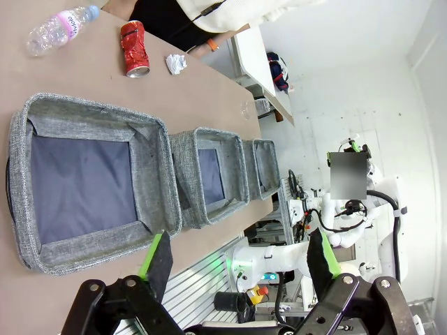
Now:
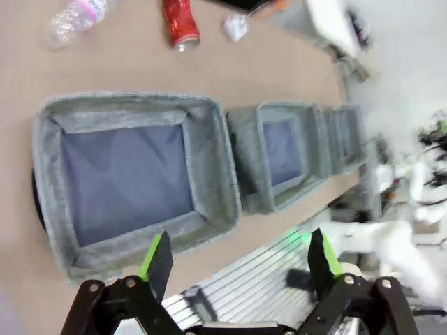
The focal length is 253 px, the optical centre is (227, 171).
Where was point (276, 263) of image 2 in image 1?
[204, 286]
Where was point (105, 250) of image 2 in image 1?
[64, 250]
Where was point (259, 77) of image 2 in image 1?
[191, 110]
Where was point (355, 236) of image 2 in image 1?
[274, 257]
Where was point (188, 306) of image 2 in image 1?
[129, 323]
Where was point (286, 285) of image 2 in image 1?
[215, 309]
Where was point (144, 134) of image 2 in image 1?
[99, 147]
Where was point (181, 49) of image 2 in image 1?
[132, 76]
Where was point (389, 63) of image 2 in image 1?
[303, 106]
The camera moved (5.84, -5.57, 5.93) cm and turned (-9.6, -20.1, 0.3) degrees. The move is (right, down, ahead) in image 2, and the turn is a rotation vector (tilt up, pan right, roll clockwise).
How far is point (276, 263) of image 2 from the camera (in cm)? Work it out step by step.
In image 1: (204, 286)
Lens distortion: too large to triangulate
Depth: about 82.8 cm
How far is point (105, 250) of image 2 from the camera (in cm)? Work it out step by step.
In image 1: (64, 250)
Lens distortion: too large to triangulate
Depth: about 32.9 cm
